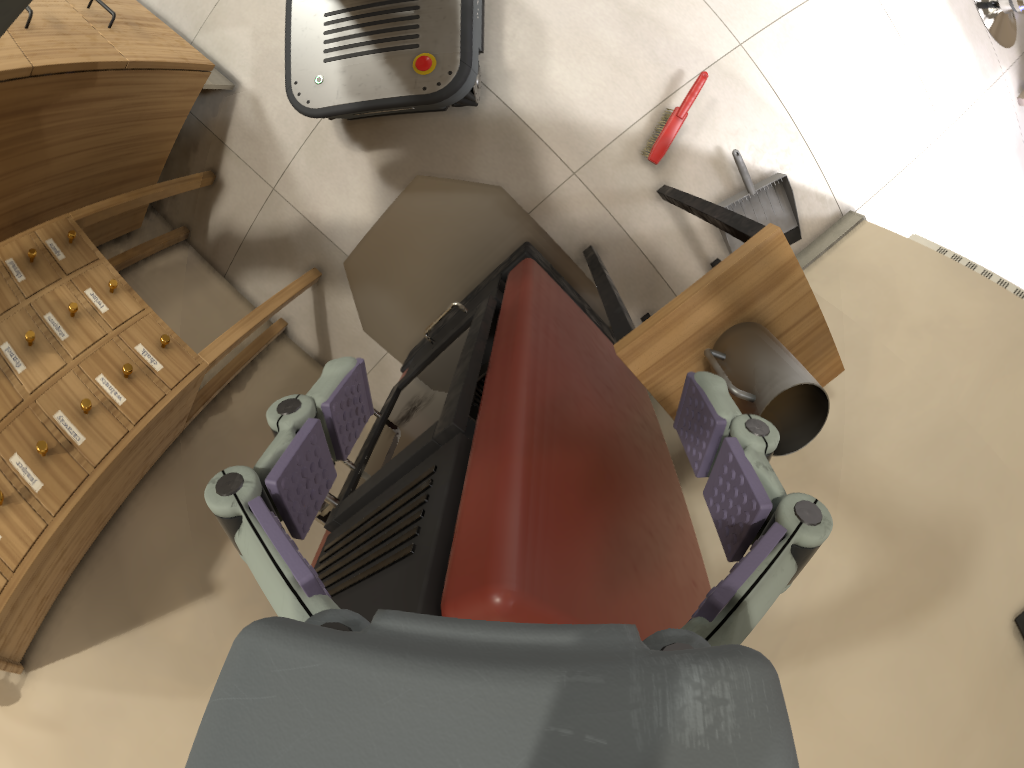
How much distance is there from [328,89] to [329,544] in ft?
2.83

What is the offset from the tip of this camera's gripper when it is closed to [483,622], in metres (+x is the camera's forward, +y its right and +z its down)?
(-0.088, -0.008, 0.031)

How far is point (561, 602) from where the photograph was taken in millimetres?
297

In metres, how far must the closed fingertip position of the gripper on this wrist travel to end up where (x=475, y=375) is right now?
0.46

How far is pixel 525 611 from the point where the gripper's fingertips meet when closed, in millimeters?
207

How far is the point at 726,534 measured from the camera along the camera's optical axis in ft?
0.31

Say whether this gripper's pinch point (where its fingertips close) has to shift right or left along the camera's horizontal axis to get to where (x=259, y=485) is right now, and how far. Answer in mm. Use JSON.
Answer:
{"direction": "left", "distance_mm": 63}

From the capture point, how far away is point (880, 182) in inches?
33.62

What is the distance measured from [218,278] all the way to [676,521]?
1457 millimetres

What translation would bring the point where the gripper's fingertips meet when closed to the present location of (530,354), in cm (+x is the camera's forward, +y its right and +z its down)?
(42.7, 2.1, -4.2)

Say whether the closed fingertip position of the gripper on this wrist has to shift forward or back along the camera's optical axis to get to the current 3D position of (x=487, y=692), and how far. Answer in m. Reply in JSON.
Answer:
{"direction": "back", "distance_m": 0.101}

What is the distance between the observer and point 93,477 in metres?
0.40

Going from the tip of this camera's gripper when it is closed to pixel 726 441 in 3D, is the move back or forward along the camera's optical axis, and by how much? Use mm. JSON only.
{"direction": "back", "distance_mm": 39}

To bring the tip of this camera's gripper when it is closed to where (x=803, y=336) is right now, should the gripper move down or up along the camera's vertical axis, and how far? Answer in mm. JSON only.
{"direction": "up", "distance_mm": 76}

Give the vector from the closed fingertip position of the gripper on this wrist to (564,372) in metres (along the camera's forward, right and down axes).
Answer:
(0.489, 0.074, -0.020)

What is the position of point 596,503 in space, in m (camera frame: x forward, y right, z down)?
(0.446, 0.093, 0.131)

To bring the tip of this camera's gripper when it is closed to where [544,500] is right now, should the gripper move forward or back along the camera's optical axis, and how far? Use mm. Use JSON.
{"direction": "forward", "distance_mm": 231}

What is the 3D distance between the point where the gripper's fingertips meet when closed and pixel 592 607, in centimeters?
26.8

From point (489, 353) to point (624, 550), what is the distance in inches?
23.01

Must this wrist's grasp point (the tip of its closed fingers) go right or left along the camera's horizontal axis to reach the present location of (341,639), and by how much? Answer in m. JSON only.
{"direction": "left", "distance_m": 0.026}
